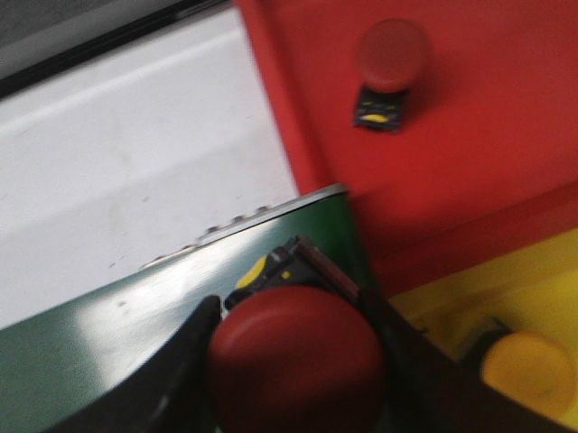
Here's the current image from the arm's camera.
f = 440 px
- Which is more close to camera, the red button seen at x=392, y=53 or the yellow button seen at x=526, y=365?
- the yellow button
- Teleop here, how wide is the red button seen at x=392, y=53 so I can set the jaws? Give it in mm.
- 35 millimeters
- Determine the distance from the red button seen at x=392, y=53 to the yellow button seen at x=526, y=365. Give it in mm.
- 155 millimeters
